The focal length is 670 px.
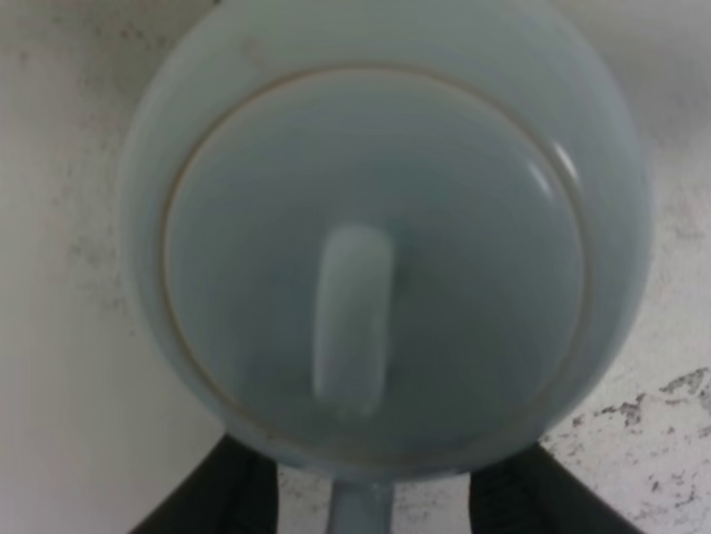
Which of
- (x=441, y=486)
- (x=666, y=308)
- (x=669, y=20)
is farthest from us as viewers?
(x=441, y=486)

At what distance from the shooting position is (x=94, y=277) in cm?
16.1

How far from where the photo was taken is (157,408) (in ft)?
0.566

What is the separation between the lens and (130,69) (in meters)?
0.143

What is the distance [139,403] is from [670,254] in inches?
5.15

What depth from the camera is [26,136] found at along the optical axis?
0.151 m

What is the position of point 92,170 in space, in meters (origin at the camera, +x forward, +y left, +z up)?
(0.152, 0.060, 0.023)

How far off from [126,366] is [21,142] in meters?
0.058

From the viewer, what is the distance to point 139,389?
171 mm

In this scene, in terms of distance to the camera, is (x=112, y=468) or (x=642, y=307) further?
(x=112, y=468)

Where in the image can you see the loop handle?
[358, 514]

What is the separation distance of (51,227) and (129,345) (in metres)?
0.033

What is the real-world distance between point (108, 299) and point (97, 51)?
0.057 m

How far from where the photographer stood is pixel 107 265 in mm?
160

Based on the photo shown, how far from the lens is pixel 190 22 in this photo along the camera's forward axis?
13.8 cm

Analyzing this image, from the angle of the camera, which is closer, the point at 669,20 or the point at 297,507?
the point at 669,20

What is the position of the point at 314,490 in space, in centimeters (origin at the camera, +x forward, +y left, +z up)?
(17.6, 1.2, -5.7)

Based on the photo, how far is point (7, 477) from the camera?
0.186 metres
